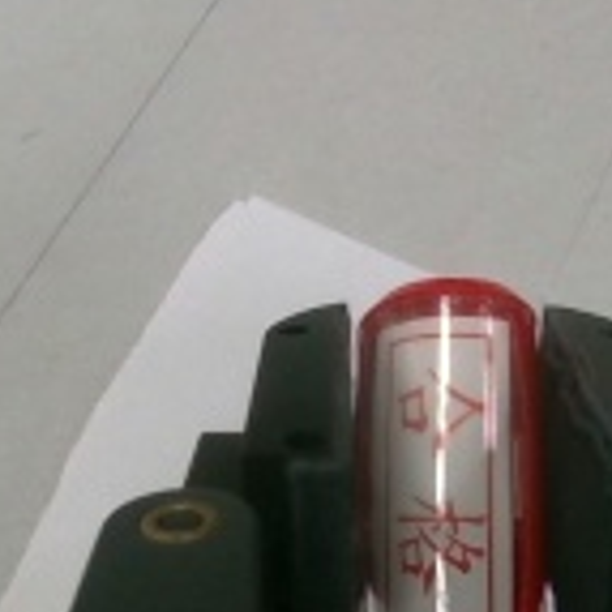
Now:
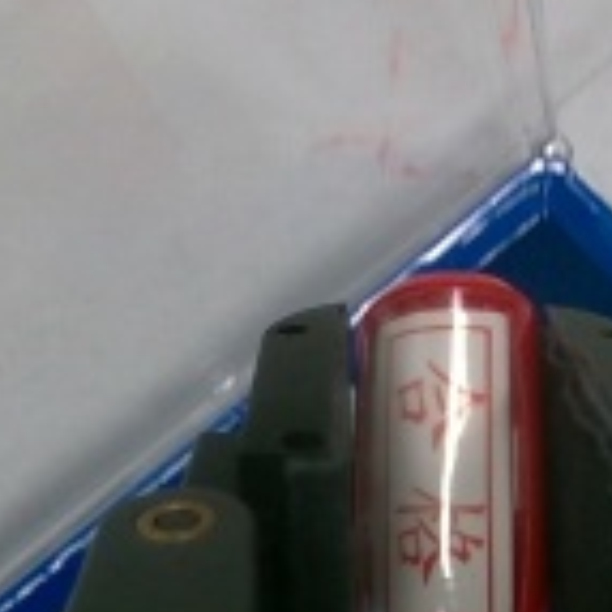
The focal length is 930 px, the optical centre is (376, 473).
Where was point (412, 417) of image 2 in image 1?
moved
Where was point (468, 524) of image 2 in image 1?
moved
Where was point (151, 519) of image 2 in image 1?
on the gripper
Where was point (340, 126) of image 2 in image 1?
out of view
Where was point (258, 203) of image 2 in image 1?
out of view
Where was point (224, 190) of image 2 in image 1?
out of view
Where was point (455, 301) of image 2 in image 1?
moved
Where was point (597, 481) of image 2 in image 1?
on the gripper
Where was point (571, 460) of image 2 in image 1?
on the gripper
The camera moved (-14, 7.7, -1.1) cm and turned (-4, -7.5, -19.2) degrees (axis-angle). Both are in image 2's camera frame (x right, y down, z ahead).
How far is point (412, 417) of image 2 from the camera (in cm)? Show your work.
Same point in image 1: it moved, so can't triangulate
Depth by eye ≈ 10.5 cm
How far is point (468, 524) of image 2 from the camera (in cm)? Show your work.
Same point in image 1: it moved, so can't triangulate
Depth by eye ≈ 10.2 cm
